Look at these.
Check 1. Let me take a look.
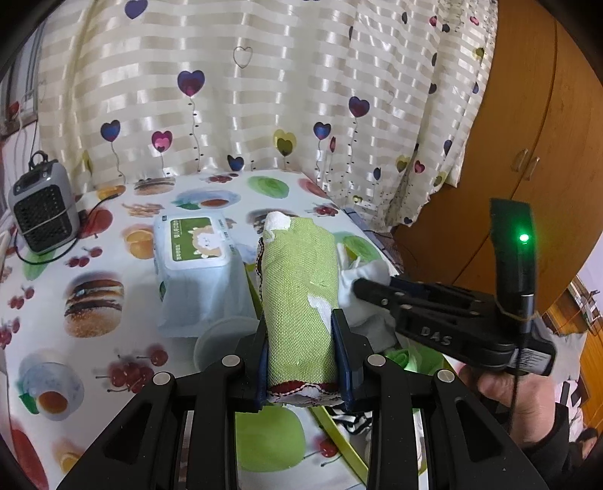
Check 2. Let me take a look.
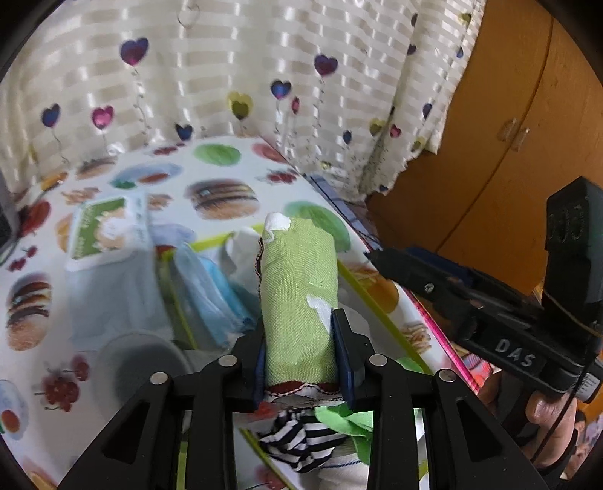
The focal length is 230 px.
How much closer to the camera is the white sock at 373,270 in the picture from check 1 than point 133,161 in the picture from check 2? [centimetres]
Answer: 10.5 cm
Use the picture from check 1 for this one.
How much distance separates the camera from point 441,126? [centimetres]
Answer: 61.7 cm
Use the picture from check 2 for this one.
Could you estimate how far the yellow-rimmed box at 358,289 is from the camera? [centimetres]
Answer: 21.7 cm
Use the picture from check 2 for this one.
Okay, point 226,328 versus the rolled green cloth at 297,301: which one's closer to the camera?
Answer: The rolled green cloth at 297,301
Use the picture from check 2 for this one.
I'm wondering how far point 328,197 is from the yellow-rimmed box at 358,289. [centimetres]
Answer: 48.6 cm
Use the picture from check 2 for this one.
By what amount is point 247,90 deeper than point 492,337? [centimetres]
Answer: 34.3 cm
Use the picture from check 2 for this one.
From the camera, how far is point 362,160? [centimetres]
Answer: 78.9 cm
